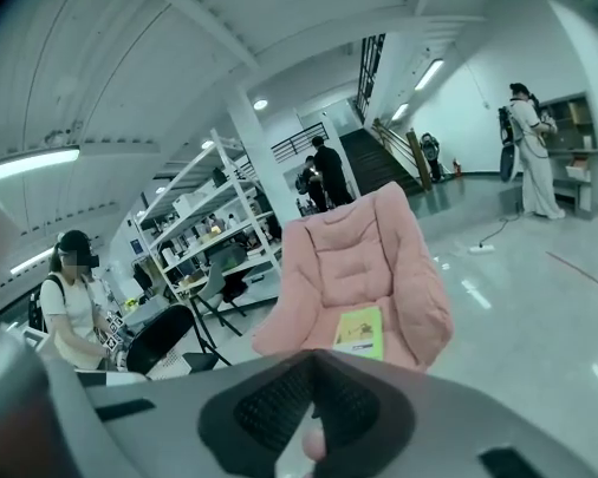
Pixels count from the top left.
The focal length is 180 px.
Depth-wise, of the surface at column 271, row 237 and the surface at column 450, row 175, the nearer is the surface at column 271, row 237.
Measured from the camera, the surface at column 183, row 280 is 2.39 meters away.
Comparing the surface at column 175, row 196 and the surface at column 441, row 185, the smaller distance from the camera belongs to the surface at column 175, row 196.
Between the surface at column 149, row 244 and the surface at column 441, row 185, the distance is 5.36 meters.
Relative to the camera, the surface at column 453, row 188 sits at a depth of 2.59 meters.
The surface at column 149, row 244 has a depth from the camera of 2.34 meters.
